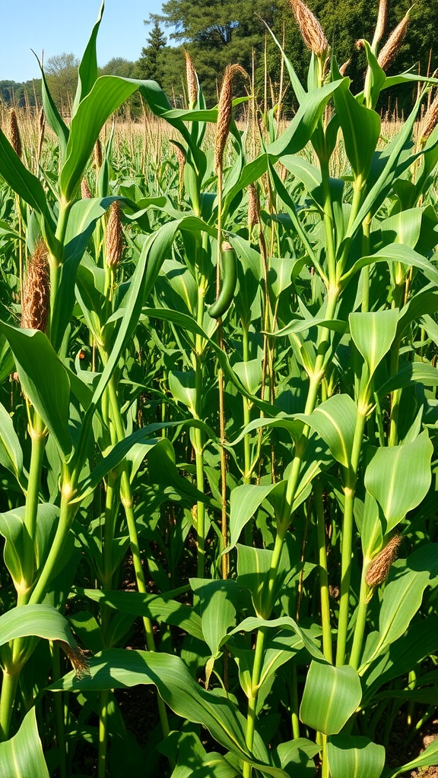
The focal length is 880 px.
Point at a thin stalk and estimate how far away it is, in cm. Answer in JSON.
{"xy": [198, 432], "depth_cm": 246.7}
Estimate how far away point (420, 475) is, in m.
1.853
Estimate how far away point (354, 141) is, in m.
1.882
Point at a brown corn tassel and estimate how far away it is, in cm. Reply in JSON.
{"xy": [224, 112], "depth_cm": 170.6}
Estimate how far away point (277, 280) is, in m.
2.384
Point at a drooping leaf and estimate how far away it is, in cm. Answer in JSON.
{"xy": [400, 478], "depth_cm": 188.8}
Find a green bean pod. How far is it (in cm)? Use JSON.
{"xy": [226, 283], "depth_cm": 168.2}
